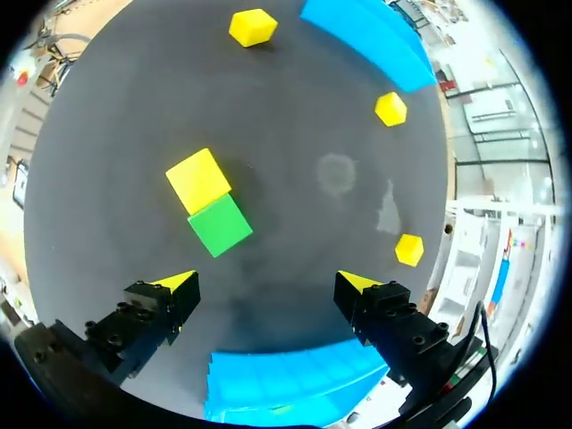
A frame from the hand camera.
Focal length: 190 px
distance between the green cube at 220,226 and point 274,215: 2.1 in
distance between point 430,246 and point 264,112: 13.0 in
distance between point 193,273 and point 386,240: 8.0 in
distance between point 365,247 and point 212,222: 6.2 in
